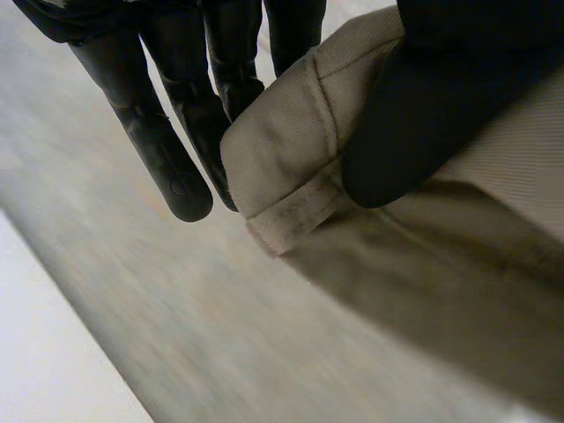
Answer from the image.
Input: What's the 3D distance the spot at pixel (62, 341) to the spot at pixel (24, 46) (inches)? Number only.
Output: 23.6
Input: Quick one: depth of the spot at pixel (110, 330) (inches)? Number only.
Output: 22.3
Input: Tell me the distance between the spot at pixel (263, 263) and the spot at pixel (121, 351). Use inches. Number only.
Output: 10.7
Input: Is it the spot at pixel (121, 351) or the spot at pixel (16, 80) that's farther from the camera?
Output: spot at pixel (16, 80)
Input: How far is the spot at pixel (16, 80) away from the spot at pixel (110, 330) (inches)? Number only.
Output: 21.3
